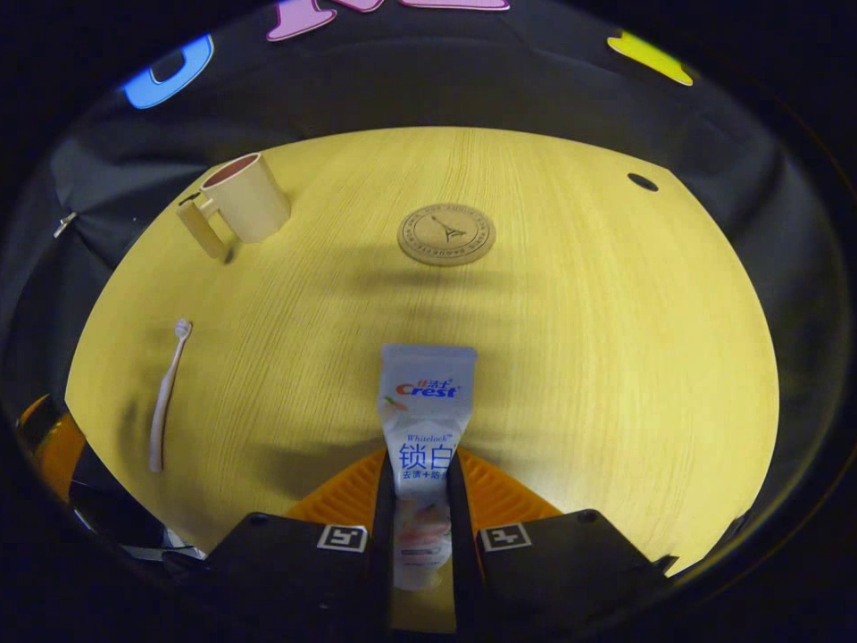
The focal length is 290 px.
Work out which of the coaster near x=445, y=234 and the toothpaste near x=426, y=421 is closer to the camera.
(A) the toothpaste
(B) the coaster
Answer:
A
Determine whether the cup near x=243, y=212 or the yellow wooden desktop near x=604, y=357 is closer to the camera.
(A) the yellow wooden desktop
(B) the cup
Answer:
A
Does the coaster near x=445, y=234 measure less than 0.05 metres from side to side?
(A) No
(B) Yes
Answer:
A
